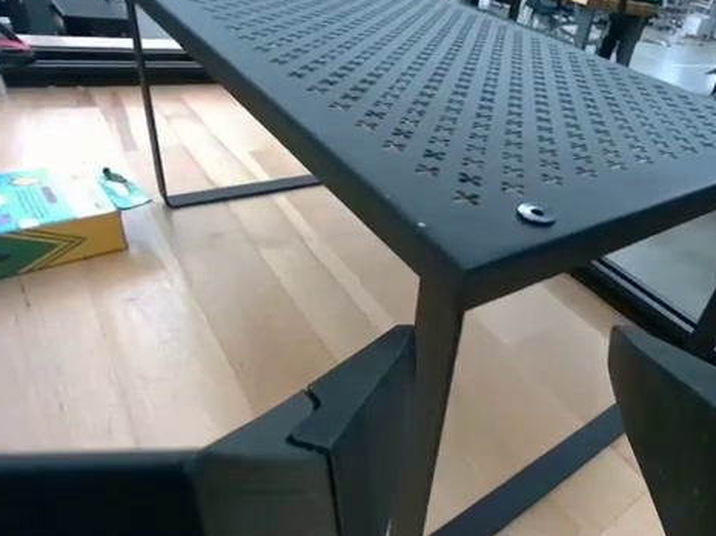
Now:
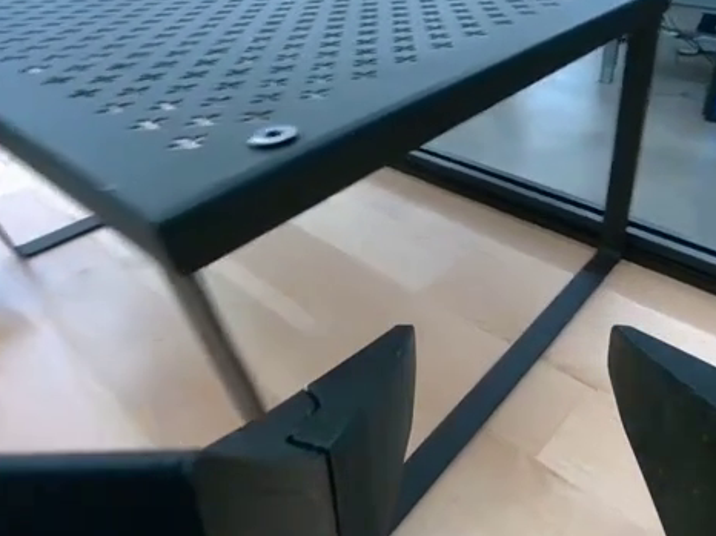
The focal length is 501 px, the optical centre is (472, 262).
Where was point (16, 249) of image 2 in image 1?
[165, 198]
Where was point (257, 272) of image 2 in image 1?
[363, 282]
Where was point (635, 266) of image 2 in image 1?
hidden
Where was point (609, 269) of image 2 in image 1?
hidden
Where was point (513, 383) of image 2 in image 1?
[582, 461]
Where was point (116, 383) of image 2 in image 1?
[227, 345]
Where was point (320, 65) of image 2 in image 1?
[544, 149]
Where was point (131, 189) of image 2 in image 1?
[437, 231]
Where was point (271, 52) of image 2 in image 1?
[498, 124]
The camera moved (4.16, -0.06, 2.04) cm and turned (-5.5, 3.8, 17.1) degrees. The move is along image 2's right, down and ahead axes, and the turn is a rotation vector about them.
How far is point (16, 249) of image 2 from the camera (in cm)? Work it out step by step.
Match in image 1: (165, 198)
Lens distortion: small
Without the rotation = (165, 198) rotated by (5.5, -3.8, -17.1) degrees = (102, 249)
Parallax in x = 102 - 16 = 86 px
Pixels from centre = 102 - 472 = -370 px
Depth = (focal length * move right - pixels from centre * move ahead) / parallax = (501 * 4.16 - (-370) * 2.04) / 86 = (2084.16 - (-754.8)) / 86 = 2838.96 / 86 = 33.0 cm
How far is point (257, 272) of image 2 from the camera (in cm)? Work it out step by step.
Match in image 1: (363, 282)
Lens distortion: small
Without the rotation = (363, 282) rotated by (5.5, -3.8, -17.1) degrees = (332, 271)
Parallax in x = 332 - 257 = 75 px
Pixels from centre = 332 - 472 = -140 px
Depth = (focal length * move right - pixels from centre * move ahead) / parallax = (501 * 4.16 - (-140) * 2.04) / 75 = (2084.16 - (-285.6)) / 75 = 2369.76 / 75 = 31.6 cm
